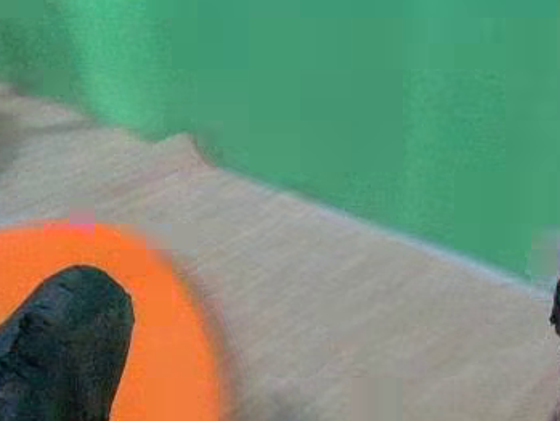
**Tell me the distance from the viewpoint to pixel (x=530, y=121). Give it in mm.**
230 mm

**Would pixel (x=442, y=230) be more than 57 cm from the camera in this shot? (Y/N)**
N

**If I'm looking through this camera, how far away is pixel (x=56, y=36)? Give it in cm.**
42.7 cm

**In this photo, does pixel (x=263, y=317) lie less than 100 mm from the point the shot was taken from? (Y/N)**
N

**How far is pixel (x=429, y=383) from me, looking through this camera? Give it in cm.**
22.1 cm

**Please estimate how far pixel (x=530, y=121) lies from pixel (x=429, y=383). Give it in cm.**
9.9 cm

